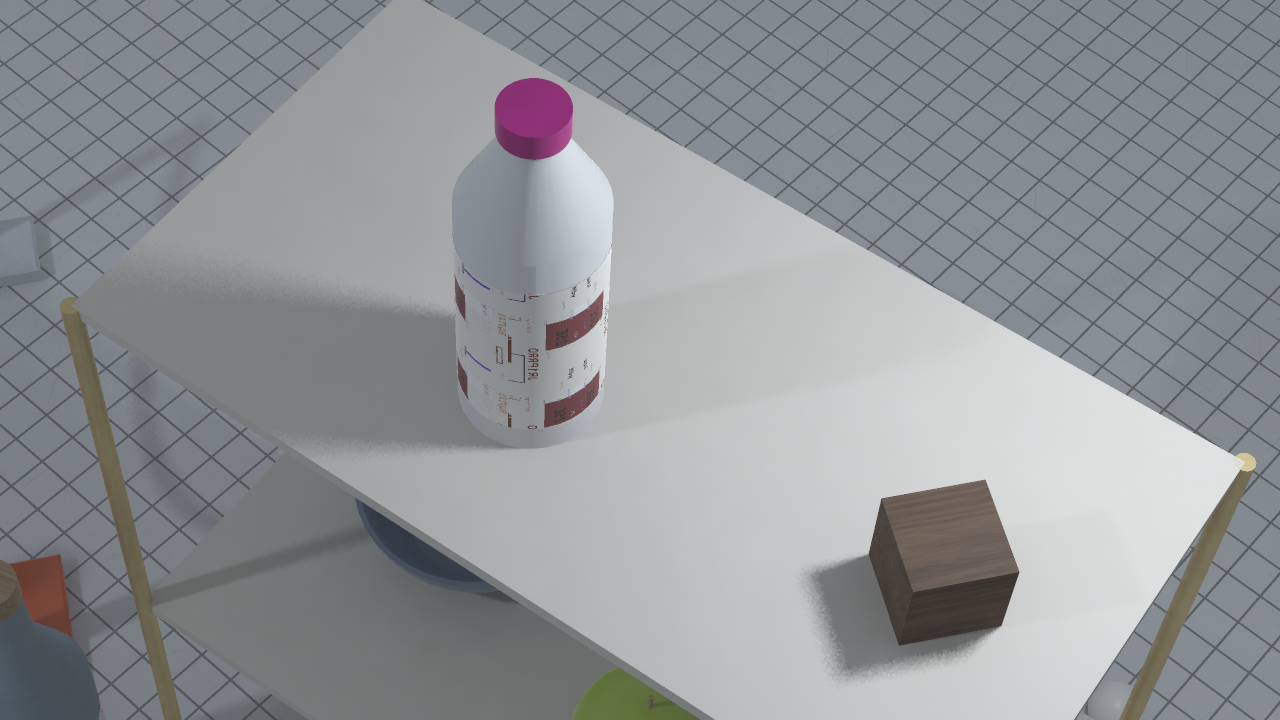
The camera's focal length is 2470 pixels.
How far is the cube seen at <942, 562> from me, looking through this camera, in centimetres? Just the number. 100.3
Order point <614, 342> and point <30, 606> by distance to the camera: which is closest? point <614, 342>
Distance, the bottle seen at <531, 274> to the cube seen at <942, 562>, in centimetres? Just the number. 20.4
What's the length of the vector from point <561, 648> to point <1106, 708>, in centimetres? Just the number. 44.2
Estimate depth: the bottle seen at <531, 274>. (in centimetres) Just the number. 97.6
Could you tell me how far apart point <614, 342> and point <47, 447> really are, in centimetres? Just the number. 72.5
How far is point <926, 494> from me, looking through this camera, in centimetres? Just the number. 102.1
